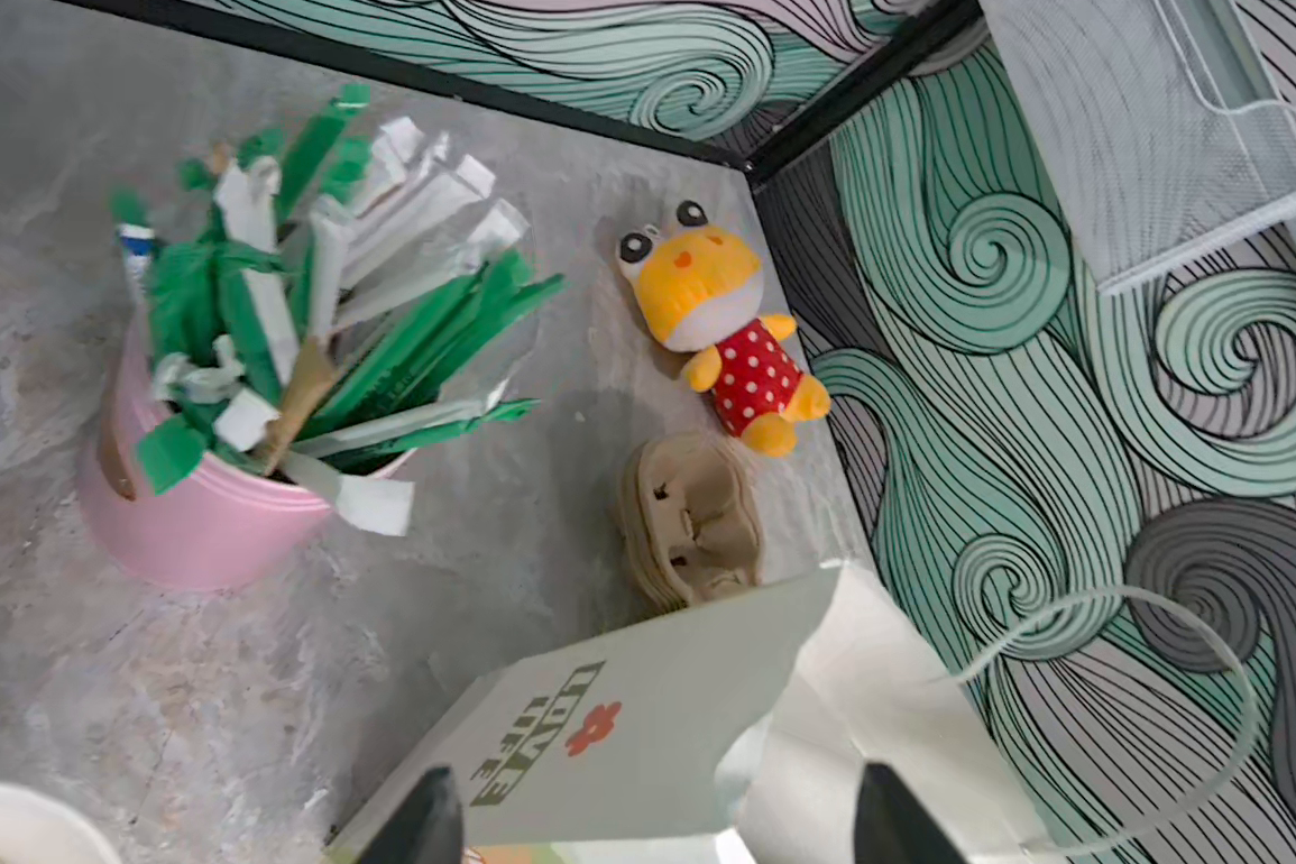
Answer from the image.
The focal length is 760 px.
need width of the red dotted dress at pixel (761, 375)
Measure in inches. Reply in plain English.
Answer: In reality, the red dotted dress at pixel (761, 375) is 2.8 inches wide.
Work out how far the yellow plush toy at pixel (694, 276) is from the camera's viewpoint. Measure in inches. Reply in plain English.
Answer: From where the picture was taken, the yellow plush toy at pixel (694, 276) is about 23.6 inches away.
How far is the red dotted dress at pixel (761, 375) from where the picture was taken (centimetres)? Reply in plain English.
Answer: From the lens, the red dotted dress at pixel (761, 375) is about 62.7 centimetres away.
